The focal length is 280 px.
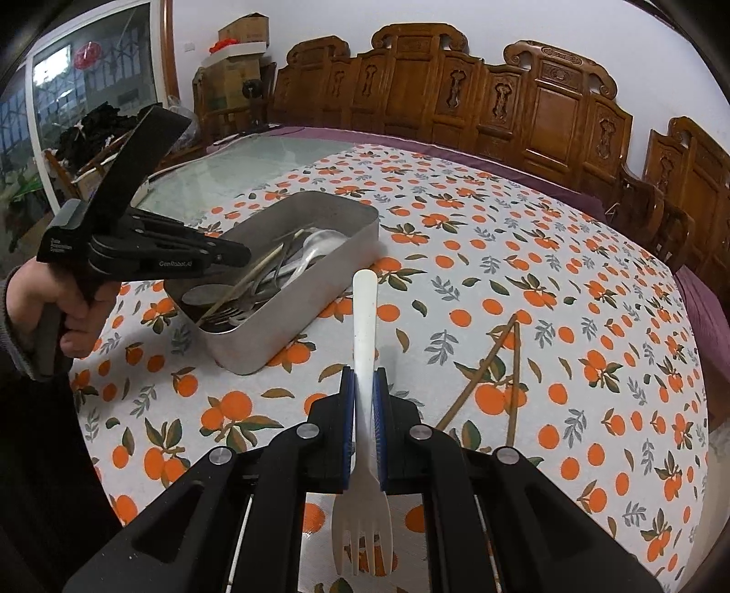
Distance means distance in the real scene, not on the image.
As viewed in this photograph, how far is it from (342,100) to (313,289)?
156.5 centimetres

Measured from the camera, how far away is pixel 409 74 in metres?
1.012

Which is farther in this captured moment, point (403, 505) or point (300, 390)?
point (300, 390)

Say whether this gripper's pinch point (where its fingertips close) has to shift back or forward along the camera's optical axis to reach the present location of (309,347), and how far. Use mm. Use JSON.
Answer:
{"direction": "forward", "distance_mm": 98}

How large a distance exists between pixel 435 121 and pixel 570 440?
1343mm

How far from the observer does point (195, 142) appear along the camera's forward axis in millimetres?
1384

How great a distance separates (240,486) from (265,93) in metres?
2.158

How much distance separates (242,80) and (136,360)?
2.043m

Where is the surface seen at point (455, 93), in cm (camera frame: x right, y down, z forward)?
(41.8, -97.3, 94.9)

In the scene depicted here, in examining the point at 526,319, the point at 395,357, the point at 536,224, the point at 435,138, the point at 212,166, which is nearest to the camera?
the point at 395,357

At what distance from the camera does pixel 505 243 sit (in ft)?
1.103

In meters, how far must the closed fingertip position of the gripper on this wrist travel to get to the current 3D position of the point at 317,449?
0.057

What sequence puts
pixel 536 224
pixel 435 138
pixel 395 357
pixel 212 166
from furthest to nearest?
pixel 435 138 → pixel 212 166 → pixel 536 224 → pixel 395 357

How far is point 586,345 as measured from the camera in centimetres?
21.8

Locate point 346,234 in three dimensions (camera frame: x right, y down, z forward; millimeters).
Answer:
(-20, -87, 327)

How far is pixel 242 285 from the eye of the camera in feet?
0.859

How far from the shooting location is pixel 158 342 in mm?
227

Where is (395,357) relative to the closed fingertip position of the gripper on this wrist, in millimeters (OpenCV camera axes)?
(24, 3, 91)

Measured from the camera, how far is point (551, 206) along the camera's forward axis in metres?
0.443

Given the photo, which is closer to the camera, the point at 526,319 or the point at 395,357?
the point at 395,357

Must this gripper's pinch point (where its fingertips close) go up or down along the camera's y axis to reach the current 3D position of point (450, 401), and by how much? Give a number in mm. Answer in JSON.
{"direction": "down", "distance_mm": 32}

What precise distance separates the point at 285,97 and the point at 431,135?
3.651 feet

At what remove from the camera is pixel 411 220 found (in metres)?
0.370

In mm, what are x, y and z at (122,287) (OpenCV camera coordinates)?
(-336, -29, 286)

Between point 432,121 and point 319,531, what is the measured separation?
4.681 ft

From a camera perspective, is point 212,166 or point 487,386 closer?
point 487,386

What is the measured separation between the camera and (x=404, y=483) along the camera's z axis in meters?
0.066
